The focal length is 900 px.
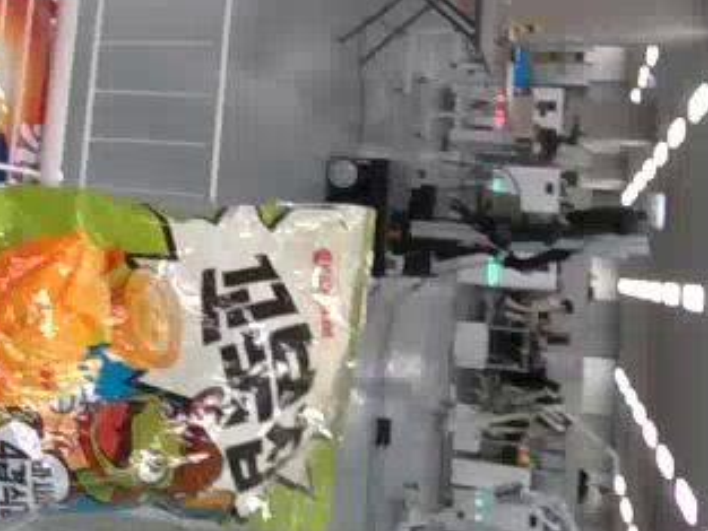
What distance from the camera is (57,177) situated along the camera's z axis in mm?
484

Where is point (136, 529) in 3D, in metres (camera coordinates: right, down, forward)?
(-0.108, 0.130, 0.450)

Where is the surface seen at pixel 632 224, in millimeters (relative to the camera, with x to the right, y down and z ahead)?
(1293, -203, 4318)

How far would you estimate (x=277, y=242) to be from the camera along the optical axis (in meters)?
0.439

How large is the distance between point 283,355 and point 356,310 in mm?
52

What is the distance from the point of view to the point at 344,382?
0.460 meters

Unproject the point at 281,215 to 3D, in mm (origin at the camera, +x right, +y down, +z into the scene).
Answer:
(-37, -26, 449)

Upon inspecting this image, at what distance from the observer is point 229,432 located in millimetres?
413

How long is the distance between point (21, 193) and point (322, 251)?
0.151 metres

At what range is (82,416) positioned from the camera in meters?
0.379

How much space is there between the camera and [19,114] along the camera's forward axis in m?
0.461

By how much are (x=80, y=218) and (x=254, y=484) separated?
0.488 feet

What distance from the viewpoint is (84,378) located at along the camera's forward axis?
0.380 m

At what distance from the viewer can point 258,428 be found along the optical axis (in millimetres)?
421

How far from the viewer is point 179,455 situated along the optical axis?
1.313 ft
